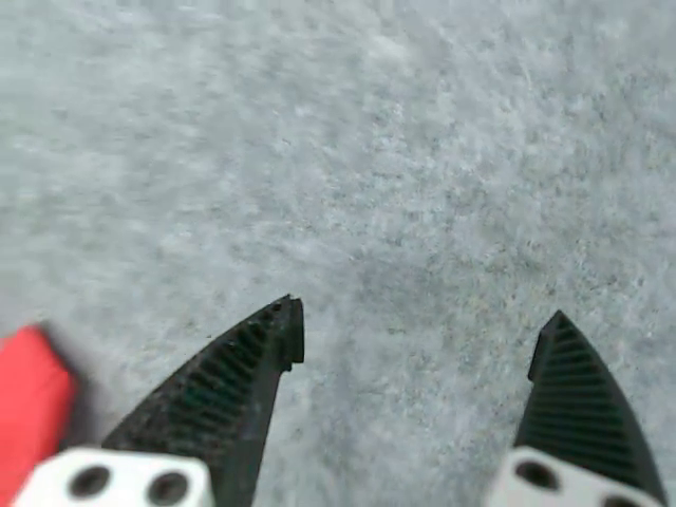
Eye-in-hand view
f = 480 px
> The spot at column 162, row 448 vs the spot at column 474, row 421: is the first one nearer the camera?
yes
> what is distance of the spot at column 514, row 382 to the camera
171 millimetres
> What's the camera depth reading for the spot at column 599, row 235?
173 millimetres
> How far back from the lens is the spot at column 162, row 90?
158 millimetres
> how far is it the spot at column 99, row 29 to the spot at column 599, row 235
184 millimetres
